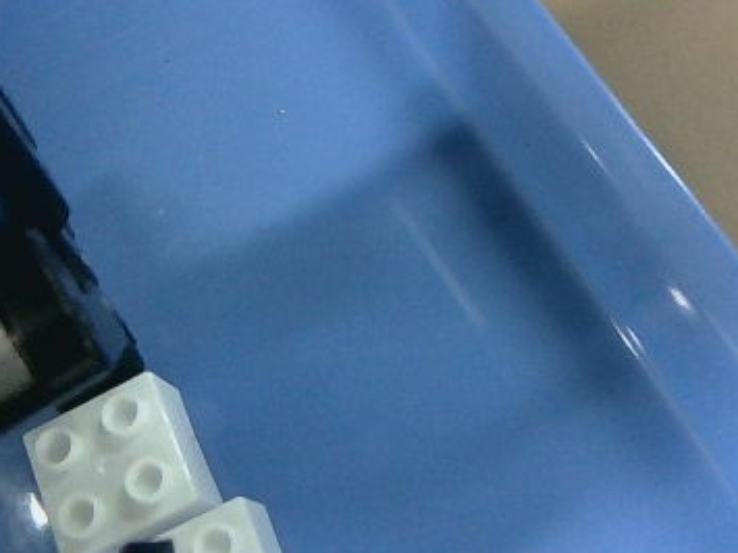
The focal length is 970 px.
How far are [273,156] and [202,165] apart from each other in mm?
20

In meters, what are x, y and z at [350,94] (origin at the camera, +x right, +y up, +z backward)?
(-0.005, 0.050, -0.261)

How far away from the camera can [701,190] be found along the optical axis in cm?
23.8

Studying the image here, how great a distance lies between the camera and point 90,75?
276 millimetres

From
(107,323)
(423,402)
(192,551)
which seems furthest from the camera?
(423,402)

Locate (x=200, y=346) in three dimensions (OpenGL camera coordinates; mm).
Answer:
(-42, -17, -244)

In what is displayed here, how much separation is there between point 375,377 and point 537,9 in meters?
0.096

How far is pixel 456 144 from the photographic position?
0.251 m

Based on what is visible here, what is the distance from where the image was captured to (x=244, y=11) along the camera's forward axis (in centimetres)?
27.5

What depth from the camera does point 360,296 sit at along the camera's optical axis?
24.2 centimetres

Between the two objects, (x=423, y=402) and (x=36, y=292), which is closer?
(x=36, y=292)

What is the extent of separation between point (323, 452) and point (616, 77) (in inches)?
4.82

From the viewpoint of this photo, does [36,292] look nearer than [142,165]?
Yes

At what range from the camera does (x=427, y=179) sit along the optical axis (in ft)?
0.817

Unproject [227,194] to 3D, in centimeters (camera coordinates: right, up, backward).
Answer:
(-3.8, 2.2, -25.7)

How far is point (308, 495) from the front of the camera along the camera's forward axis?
0.228 meters

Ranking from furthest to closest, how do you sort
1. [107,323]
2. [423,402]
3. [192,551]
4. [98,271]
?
[98,271] → [423,402] → [192,551] → [107,323]

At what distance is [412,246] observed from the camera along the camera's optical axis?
24.4 cm

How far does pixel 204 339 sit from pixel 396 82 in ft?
0.280

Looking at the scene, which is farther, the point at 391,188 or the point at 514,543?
the point at 391,188

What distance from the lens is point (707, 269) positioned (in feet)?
0.654

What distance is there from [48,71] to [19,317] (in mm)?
166

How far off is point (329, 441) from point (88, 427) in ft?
0.179
